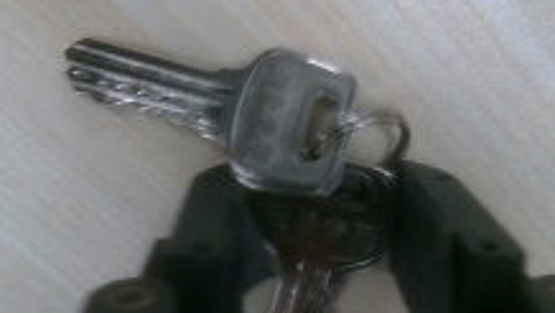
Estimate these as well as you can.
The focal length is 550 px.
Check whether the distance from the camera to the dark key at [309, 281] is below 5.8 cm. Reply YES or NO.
NO
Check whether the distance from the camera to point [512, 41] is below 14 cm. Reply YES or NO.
YES
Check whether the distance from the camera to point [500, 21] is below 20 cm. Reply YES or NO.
YES
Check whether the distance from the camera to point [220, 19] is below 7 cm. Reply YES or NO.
NO
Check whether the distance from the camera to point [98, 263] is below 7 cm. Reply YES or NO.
NO
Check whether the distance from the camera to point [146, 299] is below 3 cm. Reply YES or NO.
NO
